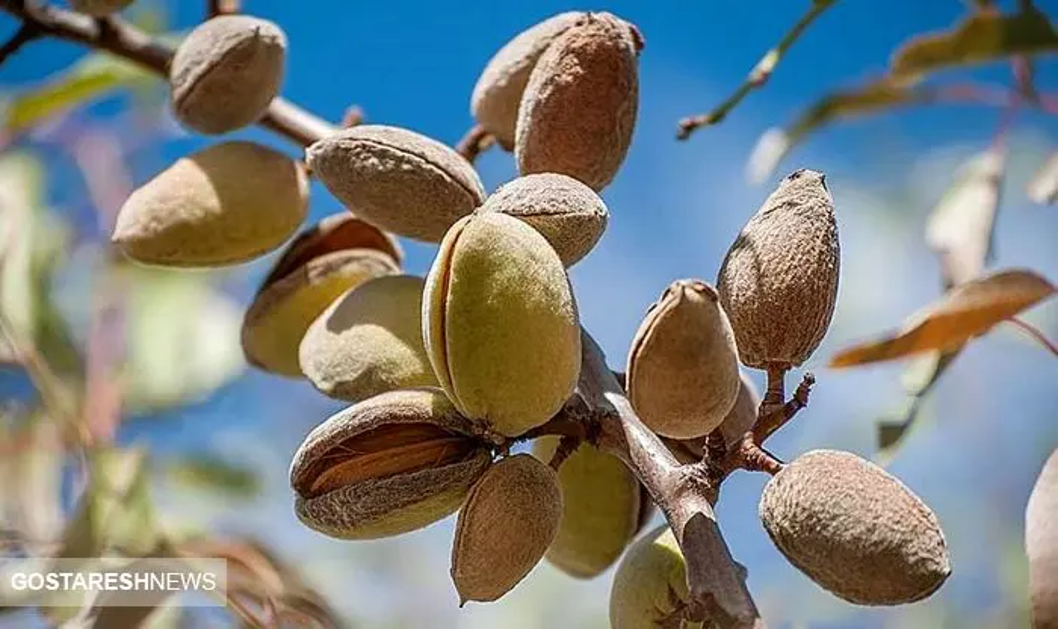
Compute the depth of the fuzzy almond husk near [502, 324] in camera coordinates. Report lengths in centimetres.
35.0
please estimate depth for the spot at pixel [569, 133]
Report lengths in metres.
0.400
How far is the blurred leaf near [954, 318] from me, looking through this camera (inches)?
16.4
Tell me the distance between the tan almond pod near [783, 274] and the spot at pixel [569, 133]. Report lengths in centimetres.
6.4
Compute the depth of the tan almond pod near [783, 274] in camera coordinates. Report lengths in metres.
0.355
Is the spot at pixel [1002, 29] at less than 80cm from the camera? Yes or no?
Yes.
